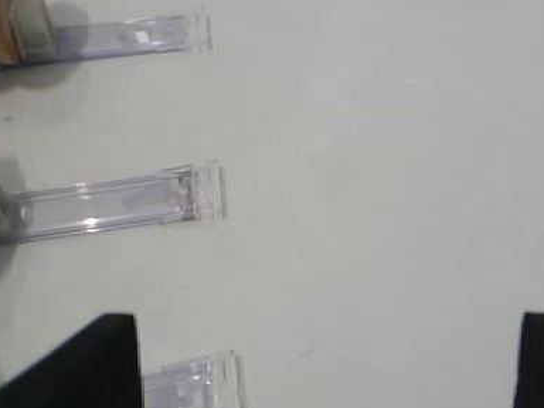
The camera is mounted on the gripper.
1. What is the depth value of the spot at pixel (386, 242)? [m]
0.381 metres.
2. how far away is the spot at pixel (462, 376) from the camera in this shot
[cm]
33.2 centimetres.
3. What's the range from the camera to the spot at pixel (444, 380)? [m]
0.331 metres.
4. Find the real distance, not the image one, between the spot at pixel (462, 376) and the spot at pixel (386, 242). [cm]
8.5 centimetres.
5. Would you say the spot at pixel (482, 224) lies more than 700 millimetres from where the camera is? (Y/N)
N.
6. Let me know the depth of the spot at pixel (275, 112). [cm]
44.7 centimetres.
